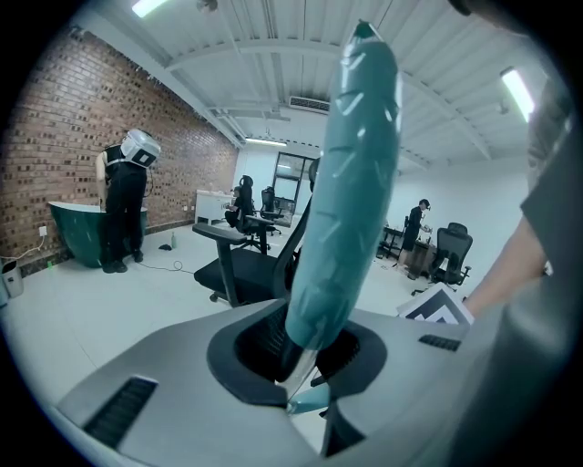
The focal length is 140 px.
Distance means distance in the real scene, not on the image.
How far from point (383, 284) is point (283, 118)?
374.9cm

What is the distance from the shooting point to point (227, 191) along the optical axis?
4.225 metres

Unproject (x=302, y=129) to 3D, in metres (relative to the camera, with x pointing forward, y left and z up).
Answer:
(3.075, -0.234, 2.628)

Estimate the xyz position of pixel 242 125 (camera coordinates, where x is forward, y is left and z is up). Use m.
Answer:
(3.157, 1.420, 2.942)

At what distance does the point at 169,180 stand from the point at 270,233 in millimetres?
2567

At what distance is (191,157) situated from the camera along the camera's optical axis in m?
2.299

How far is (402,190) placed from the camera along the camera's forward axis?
3788mm

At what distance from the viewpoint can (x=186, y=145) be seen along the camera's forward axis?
203.4 centimetres

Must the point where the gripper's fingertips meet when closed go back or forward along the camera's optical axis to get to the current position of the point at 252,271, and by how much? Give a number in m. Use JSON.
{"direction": "forward", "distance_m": 0.677}

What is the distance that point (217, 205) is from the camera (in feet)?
9.786

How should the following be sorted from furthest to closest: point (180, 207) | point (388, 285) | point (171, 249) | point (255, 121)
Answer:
point (255, 121) > point (180, 207) > point (388, 285) > point (171, 249)

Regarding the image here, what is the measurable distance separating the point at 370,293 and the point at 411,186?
3877mm

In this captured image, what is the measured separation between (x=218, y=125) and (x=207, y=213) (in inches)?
86.85

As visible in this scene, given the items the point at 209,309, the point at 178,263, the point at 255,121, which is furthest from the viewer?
the point at 255,121

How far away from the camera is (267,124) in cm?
300.8

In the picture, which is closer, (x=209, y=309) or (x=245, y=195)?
(x=209, y=309)

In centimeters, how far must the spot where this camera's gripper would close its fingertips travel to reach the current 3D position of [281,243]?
284.8

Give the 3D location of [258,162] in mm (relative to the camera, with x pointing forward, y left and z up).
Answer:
(4384, 1222, 2348)

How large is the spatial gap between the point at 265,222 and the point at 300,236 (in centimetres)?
55.1

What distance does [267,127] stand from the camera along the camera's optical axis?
3.083 metres

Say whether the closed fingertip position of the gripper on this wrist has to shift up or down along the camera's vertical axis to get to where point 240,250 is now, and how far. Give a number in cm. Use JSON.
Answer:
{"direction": "down", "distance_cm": 10.2}

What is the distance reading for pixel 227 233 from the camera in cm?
52.1

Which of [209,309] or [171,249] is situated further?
[171,249]

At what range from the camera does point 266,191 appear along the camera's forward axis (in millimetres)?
3325

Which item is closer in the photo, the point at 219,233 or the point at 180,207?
the point at 219,233

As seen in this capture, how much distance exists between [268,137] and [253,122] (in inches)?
38.86

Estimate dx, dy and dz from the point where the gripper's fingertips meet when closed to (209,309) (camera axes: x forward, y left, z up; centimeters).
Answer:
(77.9, 65.9, -55.8)
